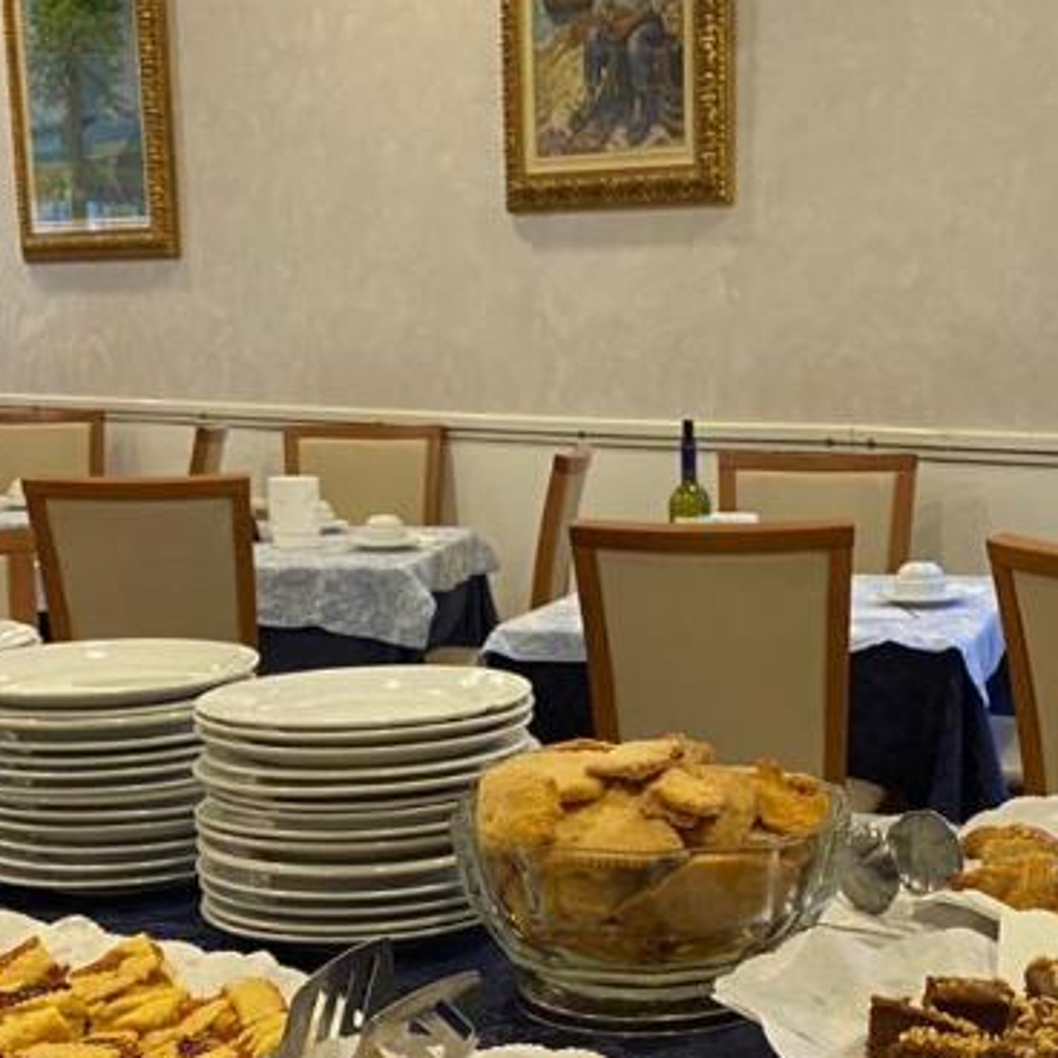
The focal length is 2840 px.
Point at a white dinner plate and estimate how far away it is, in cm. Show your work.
Position in the image: (366, 700)
Edge pixels: (194, 708), (527, 688)
Size in pixels = sqrt((527 - 194)^2 + (708 - 688)^2) = 334 px
Physical size: about 20.2 cm
Depth = focal length * physical size / size in pixels = 2840 * 20.2 / 334 = 171.8 cm
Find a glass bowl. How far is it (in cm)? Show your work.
Position in the image: (642, 918)
Edge pixels: (490, 932), (832, 895)
Size in pixels = sqrt((832 - 490)^2 + (932 - 895)^2) = 344 px
Physical size: about 18.6 cm
Depth = focal length * physical size / size in pixels = 2840 * 18.6 / 344 = 153.6 cm
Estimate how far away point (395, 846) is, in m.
1.687
